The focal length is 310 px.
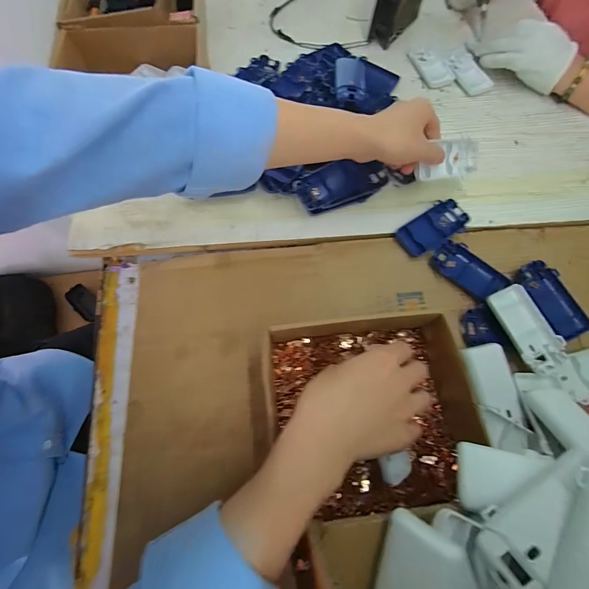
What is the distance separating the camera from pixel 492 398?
1.086 ft

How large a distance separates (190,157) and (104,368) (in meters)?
0.273

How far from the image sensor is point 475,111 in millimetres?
482

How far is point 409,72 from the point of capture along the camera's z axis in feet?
1.660

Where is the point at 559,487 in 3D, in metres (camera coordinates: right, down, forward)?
(0.162, 0.117, 0.201)

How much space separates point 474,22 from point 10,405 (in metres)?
0.928

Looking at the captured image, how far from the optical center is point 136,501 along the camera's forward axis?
0.321m

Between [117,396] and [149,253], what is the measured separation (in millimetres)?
177

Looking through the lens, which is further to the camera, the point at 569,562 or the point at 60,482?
the point at 60,482

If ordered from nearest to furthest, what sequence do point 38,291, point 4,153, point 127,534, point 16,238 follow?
1. point 4,153
2. point 127,534
3. point 16,238
4. point 38,291

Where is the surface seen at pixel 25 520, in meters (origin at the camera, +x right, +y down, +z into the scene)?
(-0.317, 0.265, 0.371)

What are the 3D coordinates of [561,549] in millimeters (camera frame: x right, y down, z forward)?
(148, 140, 185)

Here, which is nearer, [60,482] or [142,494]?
[142,494]

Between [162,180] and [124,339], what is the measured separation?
0.224m

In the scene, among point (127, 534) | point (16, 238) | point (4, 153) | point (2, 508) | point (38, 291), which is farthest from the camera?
point (38, 291)

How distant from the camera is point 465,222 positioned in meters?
0.404

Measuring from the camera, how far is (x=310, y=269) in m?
0.402

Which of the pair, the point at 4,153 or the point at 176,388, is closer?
the point at 4,153

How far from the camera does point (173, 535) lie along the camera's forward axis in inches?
10.00

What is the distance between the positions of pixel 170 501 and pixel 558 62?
77.5 cm

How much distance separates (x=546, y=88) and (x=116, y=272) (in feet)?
2.310

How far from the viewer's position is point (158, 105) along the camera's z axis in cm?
20.7

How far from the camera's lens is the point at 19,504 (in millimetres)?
373
